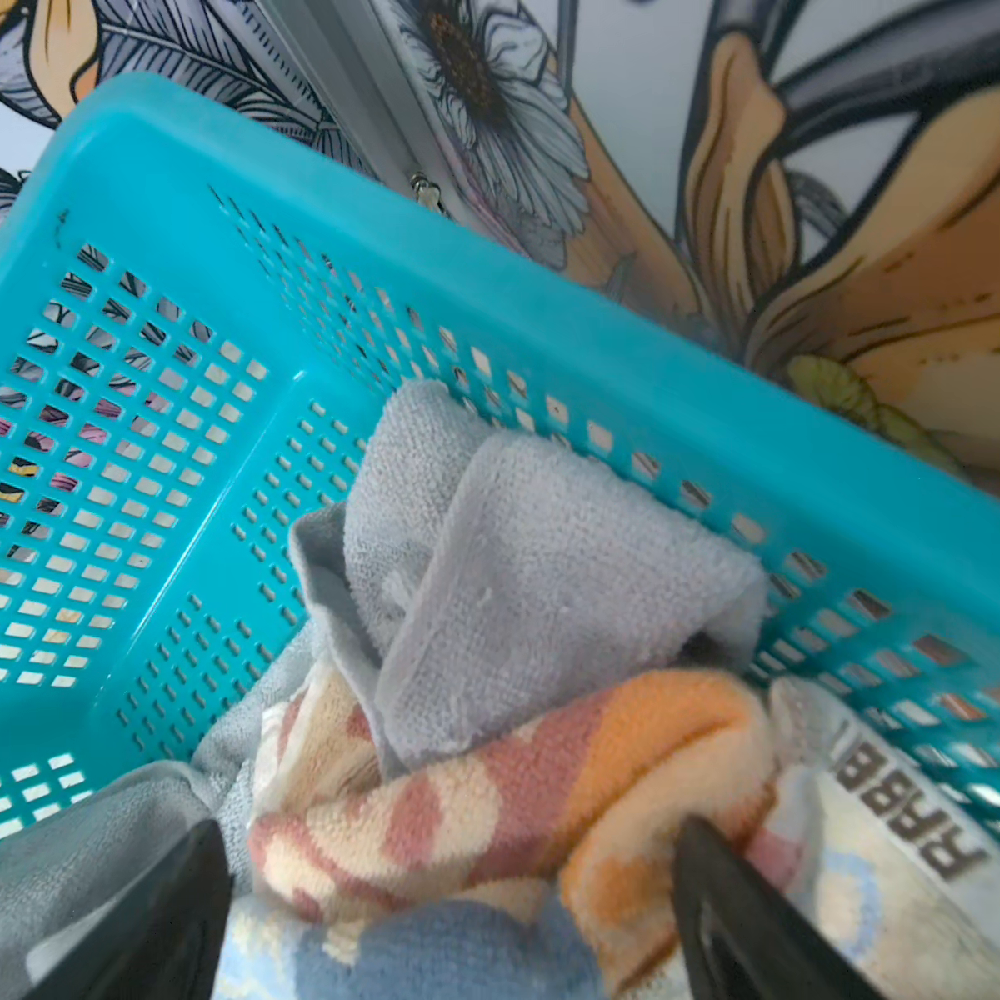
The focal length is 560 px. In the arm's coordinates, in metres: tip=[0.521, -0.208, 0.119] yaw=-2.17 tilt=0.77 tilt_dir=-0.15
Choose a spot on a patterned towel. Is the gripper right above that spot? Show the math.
Patterned towel: at (497, 780)
Where the gripper would land: (465, 832)
Gap right in the image ≈ 0.006 m
Gap up in the image ≈ 0.009 m
Image right, in the arm's axes = (cos(yaw), sin(yaw)) = (cos(-2.17), sin(-2.17)) = (-0.564, -0.826)
Image up, in the arm's axes = (-sin(yaw), cos(yaw)) = (0.826, -0.564)
Move = gap right * image right + gap up * image up = 0.006 * (-0.564, -0.826) + 0.009 * (0.826, -0.564) = (0.004, -0.010) m
New position = tip + move = (0.521, -0.208) + (0.004, -0.010) = (0.525, -0.218) m
Length of the move = sqrt(0.004^2 + (-0.010)^2) = 0.011 m
Lined up (within 0.02 m)? 0.011 < 0.02, so yes
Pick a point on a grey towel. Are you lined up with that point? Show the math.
Grey towel: at (531, 588)
Where the gripper would land: (465, 832)
Gap right in the image ≈ 0.013 m
Gap up in the image ≈ 0.041 m
Image right, in the arm's axes = (cos(yaw), sin(yaw)) = (cos(-2.17), sin(-2.17)) = (-0.564, -0.826)
Image up, in the arm's axes = (-sin(yaw), cos(yaw)) = (0.826, -0.564)
Move = gap right * image right + gap up * image up = 0.013 * (-0.564, -0.826) + 0.041 * (0.826, -0.564) = (0.027, -0.034) m
New position = tip + move = (0.521, -0.208) + (0.027, -0.034) = (0.548, -0.242) m
Length of the move = sqrt(0.027^2 + (-0.034)^2) = 0.043 m
Lined up (within 0.02 m)? 0.043 >= 0.02, so no
